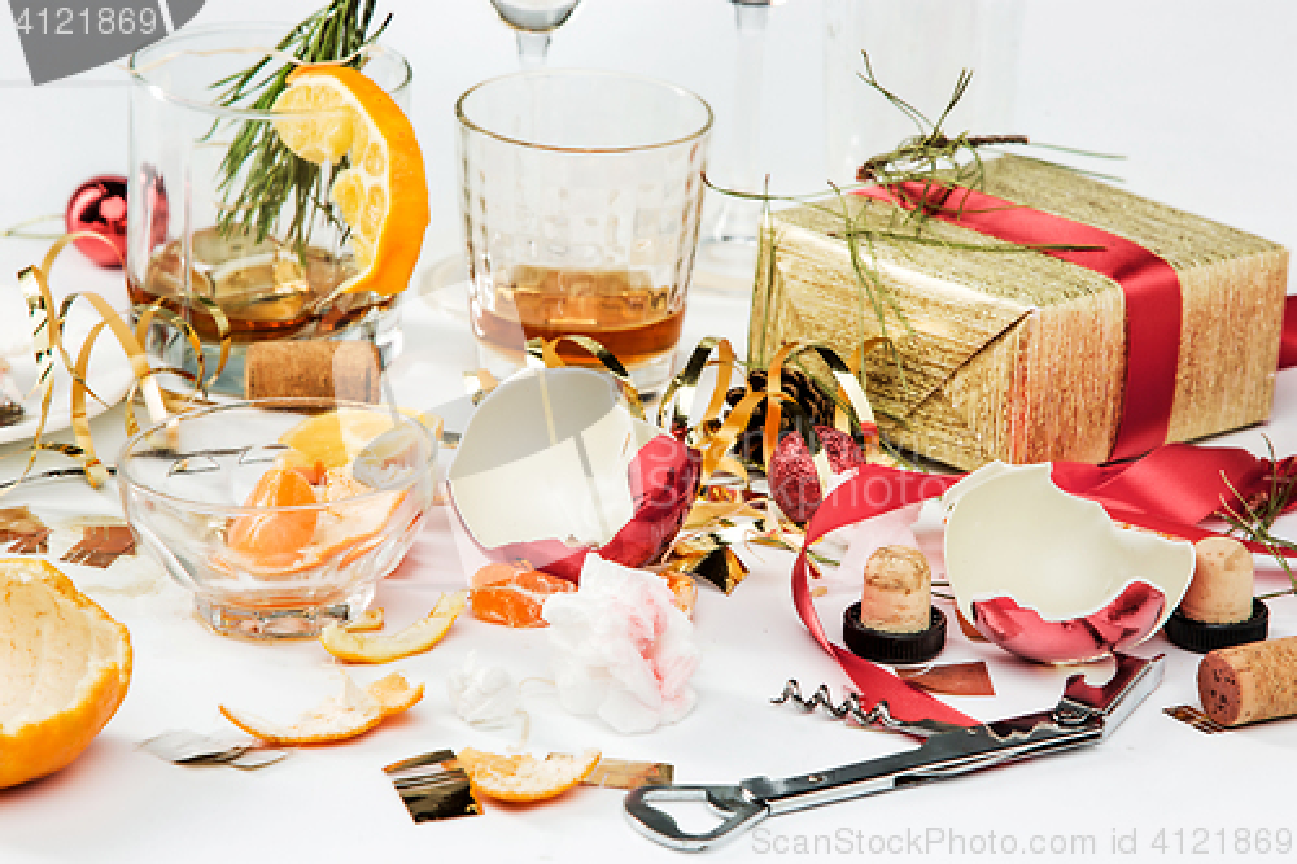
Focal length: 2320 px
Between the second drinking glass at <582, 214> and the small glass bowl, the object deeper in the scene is the second drinking glass.
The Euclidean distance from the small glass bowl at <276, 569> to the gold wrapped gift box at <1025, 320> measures 261 mm.
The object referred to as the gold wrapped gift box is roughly 179 mm long.
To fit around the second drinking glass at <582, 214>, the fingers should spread 83 mm.
